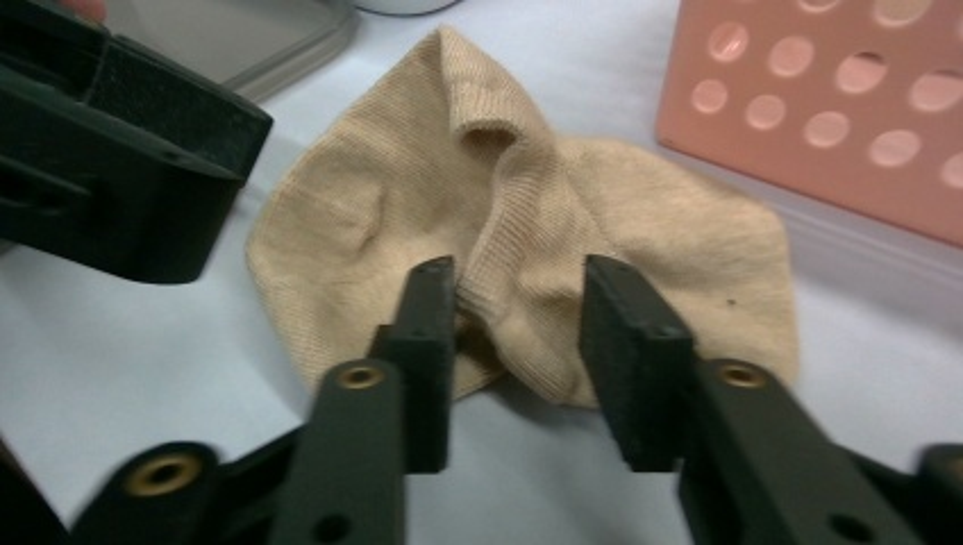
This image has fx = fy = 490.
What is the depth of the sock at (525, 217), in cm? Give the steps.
True size ~ 10.8 cm
Opposite edges: (269, 200), (786, 236)
Size in pixels = sqrt((786 - 269)**2 + (236 - 200)**2) = 518 px
Distance from the camera = focal length * true size / size in pixels = 490 * 10.8 / 518 = 10.2 cm
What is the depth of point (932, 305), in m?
0.118
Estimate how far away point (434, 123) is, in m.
0.109
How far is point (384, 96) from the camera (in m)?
0.106
